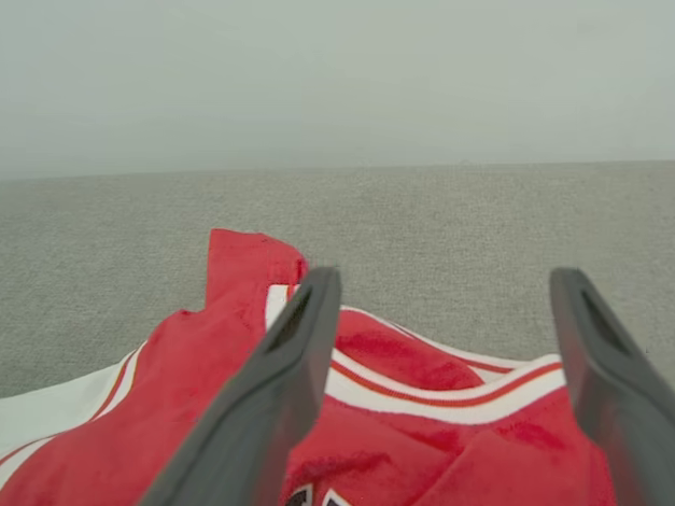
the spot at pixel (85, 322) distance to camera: 13in
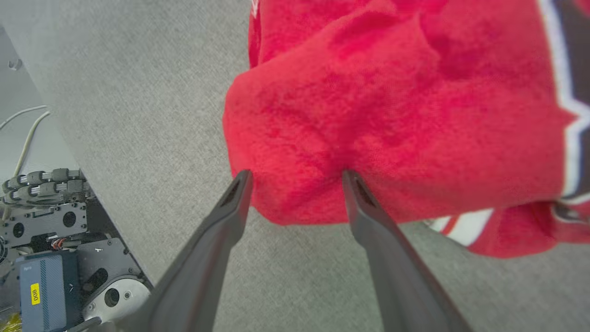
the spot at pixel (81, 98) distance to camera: 6in
